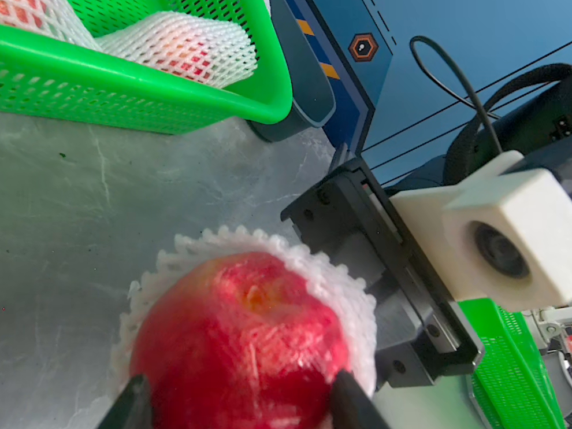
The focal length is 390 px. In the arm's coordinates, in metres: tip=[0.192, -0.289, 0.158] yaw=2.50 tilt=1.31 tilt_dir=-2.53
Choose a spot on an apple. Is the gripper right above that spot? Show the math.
Apple: at (236, 374)
Spot straight below the gripper: (244, 393)
Error right in the picture ≈ -0.013 m
Error up in the picture ≈ 0.000 m
Picture right, in the arm's axes = (cos(yaw), sin(yaw)) = (cos(2.50), sin(2.50)) = (-0.801, 0.598)
Picture up, in the arm's axes = (-sin(yaw), cos(yaw)) = (-0.598, -0.801)
Move = error right × picture right + error up × picture up = -0.013 × (-0.801, 0.598) + 0.000 × (-0.598, -0.801) = (0.010, -0.008) m
Target = tip + move = (0.192, -0.289) + (0.010, -0.008) = (0.202, -0.297) m
Distance to move = √(0.010² + (-0.008)²) = 0.013 m
Lined up (within 0.02 m)? 0.013 < 0.02, so yes
